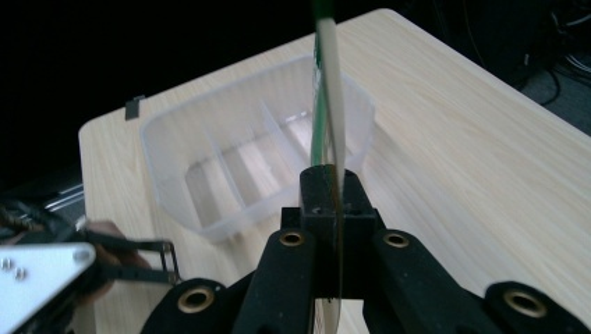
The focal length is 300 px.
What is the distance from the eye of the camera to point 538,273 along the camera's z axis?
291 millimetres

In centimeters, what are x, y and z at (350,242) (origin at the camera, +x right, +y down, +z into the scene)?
(1.4, 1.9, 7.5)

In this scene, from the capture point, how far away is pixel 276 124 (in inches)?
15.45

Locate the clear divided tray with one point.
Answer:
(244, 152)

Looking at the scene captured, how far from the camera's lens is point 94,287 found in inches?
7.70

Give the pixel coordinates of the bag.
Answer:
(328, 77)

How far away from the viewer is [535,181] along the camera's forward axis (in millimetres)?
349

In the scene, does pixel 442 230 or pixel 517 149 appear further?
pixel 517 149

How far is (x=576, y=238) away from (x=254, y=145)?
14.79 inches

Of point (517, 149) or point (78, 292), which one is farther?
point (517, 149)

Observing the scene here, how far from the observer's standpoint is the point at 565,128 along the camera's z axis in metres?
0.389

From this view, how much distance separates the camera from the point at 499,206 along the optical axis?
13.19 inches

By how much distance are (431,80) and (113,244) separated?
46.4 cm

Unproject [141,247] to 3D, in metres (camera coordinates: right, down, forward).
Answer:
(-0.107, 0.056, 0.210)

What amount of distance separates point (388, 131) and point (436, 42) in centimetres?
23.0

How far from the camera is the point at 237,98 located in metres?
0.375

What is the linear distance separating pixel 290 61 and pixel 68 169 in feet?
3.752

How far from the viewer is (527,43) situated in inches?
44.20

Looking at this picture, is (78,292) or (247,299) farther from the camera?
(78,292)
